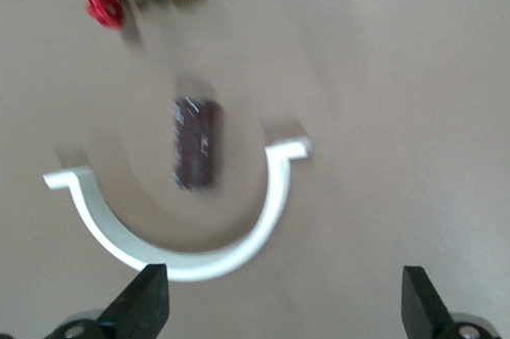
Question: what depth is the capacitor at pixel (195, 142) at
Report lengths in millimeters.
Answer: 276 millimeters

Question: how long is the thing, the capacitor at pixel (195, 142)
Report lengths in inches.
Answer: 2.6 inches

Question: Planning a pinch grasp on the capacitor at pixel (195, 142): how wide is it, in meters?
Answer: 0.033 meters

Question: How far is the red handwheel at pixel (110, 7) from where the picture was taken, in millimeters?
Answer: 259 millimeters

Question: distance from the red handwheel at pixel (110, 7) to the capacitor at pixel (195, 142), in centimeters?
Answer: 10.4 centimeters

